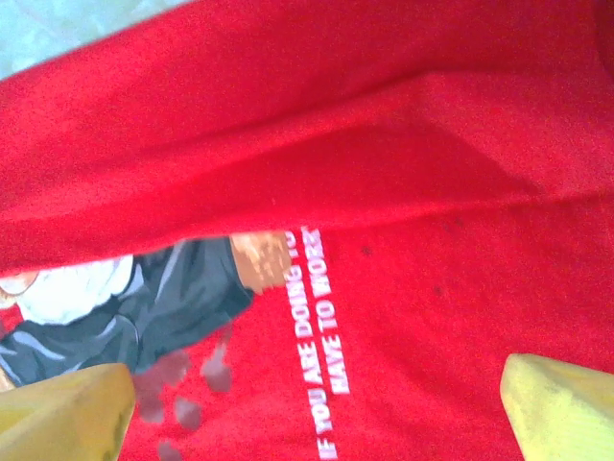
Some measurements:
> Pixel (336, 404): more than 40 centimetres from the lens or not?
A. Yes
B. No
B. No
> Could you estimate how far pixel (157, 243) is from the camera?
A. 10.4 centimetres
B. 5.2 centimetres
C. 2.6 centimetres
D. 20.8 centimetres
D. 20.8 centimetres
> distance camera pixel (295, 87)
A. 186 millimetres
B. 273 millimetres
A. 186 millimetres
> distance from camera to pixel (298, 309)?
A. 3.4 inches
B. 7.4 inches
B. 7.4 inches
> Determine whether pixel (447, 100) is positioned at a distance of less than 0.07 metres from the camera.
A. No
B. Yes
A. No
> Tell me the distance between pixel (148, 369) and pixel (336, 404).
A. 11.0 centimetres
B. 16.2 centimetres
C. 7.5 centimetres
A. 11.0 centimetres
